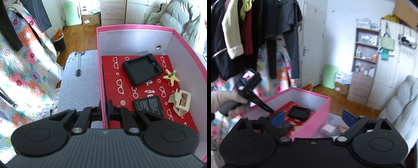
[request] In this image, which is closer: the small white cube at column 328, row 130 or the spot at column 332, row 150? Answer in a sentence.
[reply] Looking at the small white cube at column 328, row 130 and the spot at column 332, row 150, what sits nearer the lens is the spot at column 332, row 150.
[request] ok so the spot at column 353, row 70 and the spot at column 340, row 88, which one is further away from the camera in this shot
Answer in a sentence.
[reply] Of the spot at column 353, row 70 and the spot at column 340, row 88, the more distant from the viewpoint is the spot at column 340, row 88.
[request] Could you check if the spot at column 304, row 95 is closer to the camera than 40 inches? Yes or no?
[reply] yes
